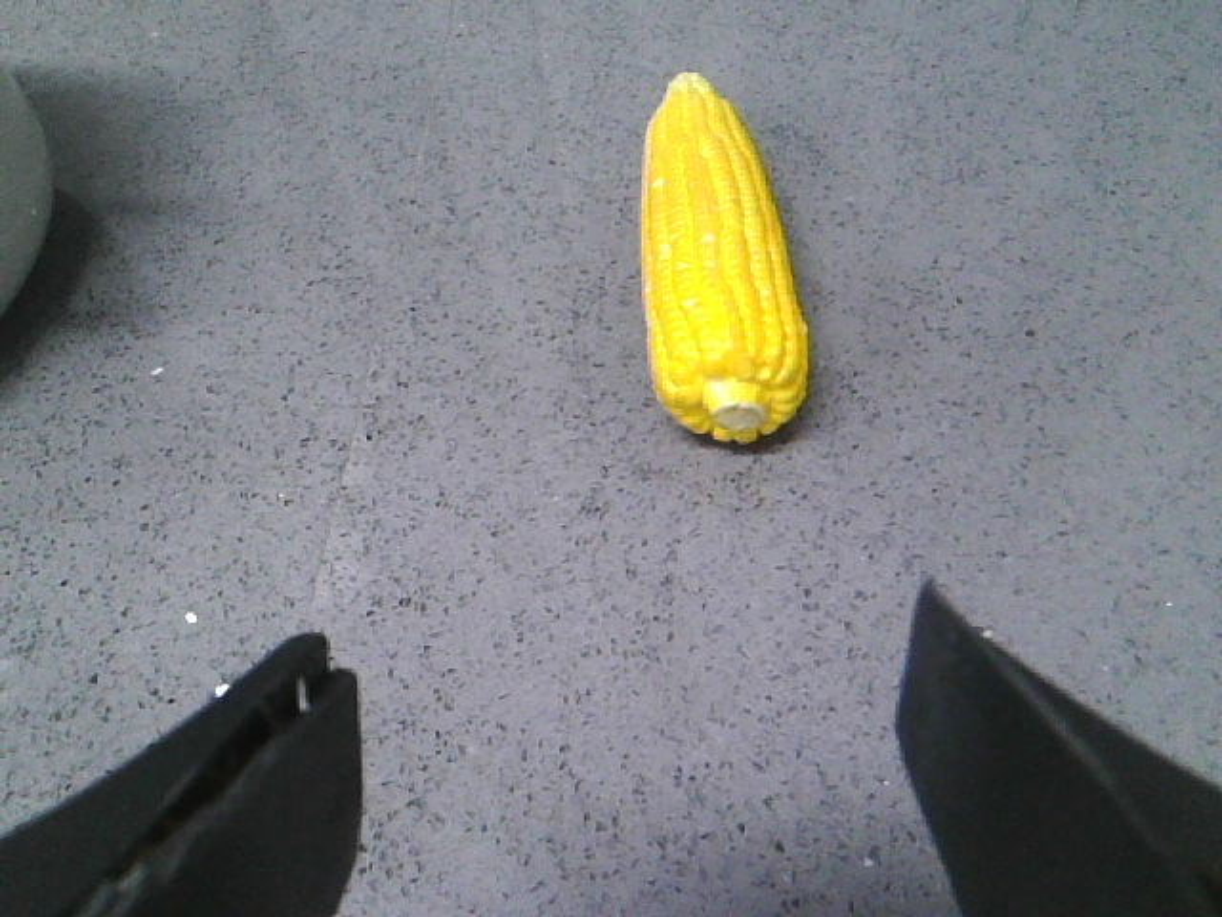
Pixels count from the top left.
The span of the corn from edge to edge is 1.9 in.
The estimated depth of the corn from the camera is 11.9 in.
